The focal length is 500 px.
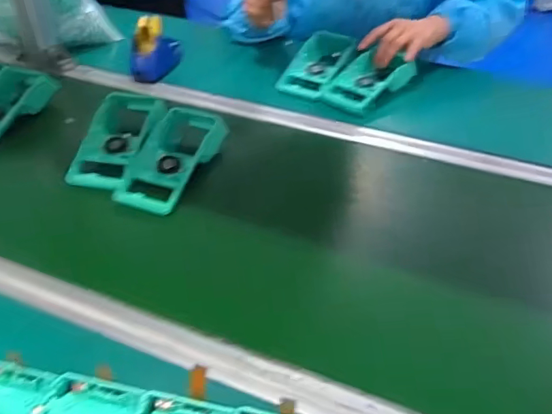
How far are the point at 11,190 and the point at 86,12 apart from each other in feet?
1.406

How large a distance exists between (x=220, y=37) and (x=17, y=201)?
21.68 inches

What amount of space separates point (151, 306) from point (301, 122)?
0.389 metres

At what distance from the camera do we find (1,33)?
0.928 m

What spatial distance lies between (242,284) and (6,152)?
44.2cm

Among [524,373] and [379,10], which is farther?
[379,10]

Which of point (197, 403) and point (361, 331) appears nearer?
point (197, 403)

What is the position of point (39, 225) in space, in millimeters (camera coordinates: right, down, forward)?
(-340, 27, 704)

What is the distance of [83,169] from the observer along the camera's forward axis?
687mm

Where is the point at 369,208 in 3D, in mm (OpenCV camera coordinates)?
(174, 2, 936)

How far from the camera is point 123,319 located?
1.625 ft

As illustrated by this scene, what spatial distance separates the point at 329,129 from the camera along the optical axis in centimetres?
80.4

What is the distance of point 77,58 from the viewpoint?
936 mm

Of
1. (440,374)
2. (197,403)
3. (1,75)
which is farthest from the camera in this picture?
(440,374)

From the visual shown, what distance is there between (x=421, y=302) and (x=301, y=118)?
1.299 ft

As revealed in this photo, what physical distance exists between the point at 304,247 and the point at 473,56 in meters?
0.497

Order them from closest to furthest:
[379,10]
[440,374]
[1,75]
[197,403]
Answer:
[197,403] → [1,75] → [440,374] → [379,10]

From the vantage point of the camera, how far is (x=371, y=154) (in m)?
0.911

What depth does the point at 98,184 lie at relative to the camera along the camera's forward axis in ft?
2.121

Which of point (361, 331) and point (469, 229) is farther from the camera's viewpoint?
point (361, 331)

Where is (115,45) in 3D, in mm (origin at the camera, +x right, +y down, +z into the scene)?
(-338, -340, 1034)

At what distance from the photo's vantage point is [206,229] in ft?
2.744

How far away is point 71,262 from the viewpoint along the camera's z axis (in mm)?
728
